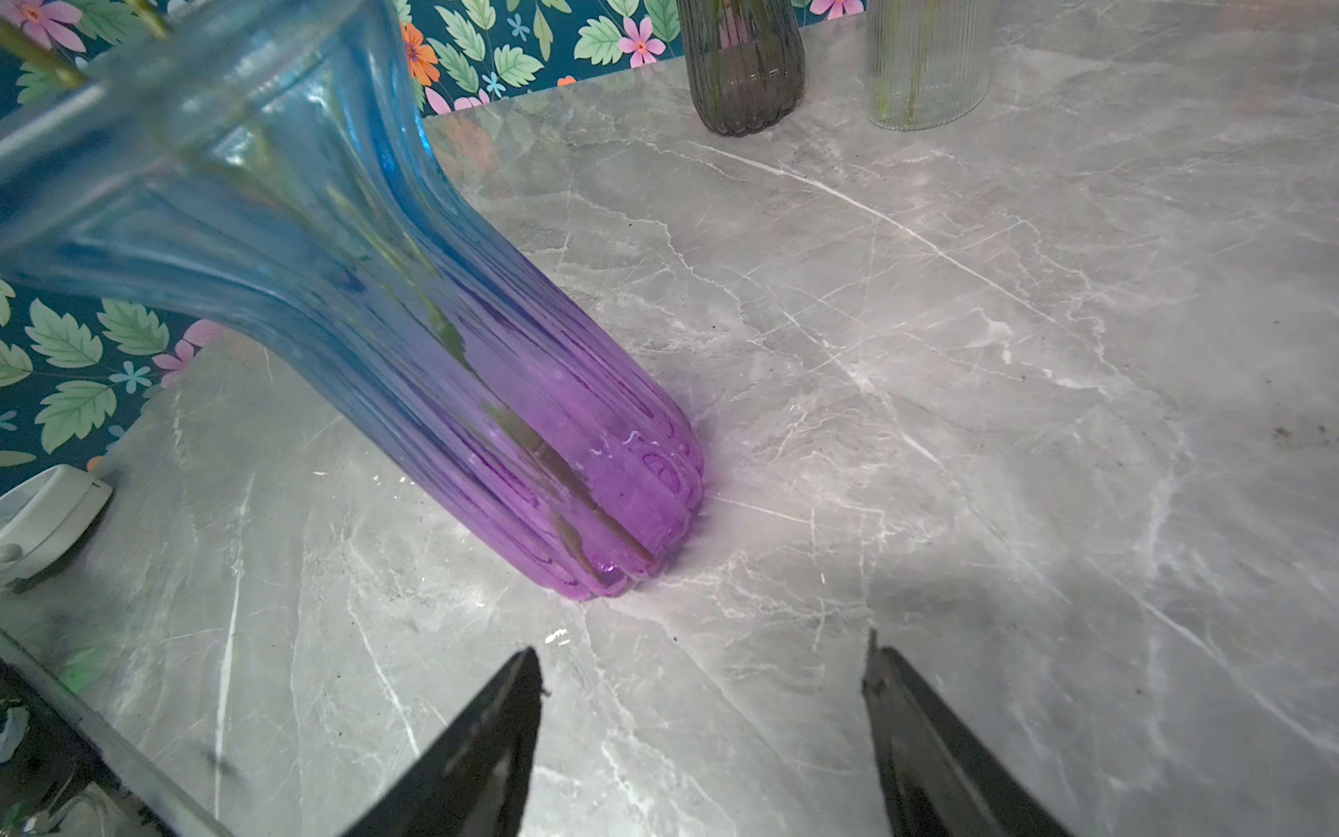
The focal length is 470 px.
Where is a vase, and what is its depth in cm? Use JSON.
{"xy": [741, 36], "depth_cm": 36.4}
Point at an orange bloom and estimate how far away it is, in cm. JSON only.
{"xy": [425, 68], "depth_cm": 70.6}
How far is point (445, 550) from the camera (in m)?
0.286
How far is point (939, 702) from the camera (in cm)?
7.5
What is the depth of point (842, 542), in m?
0.217
